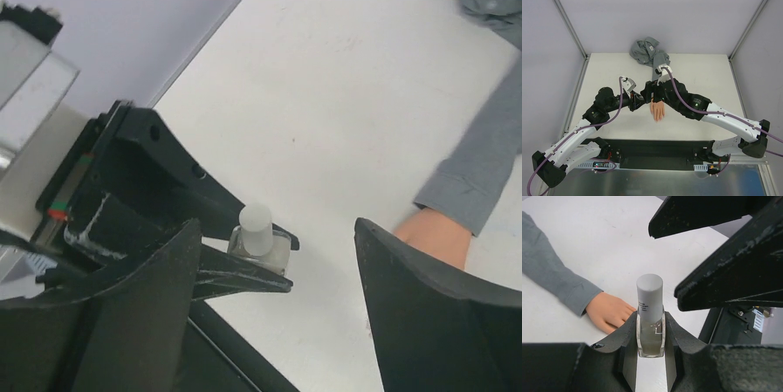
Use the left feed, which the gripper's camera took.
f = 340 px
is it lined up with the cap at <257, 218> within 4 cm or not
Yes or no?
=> Yes
